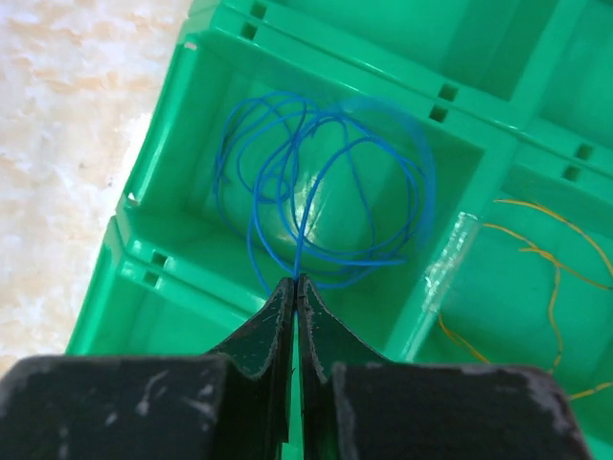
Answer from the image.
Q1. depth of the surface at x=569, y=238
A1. 0.24 m

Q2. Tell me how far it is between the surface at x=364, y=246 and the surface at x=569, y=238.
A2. 0.13 m

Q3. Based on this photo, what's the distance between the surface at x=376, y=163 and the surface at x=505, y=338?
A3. 0.15 m

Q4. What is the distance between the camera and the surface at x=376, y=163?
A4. 0.24 m

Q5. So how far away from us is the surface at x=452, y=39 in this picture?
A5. 0.22 m

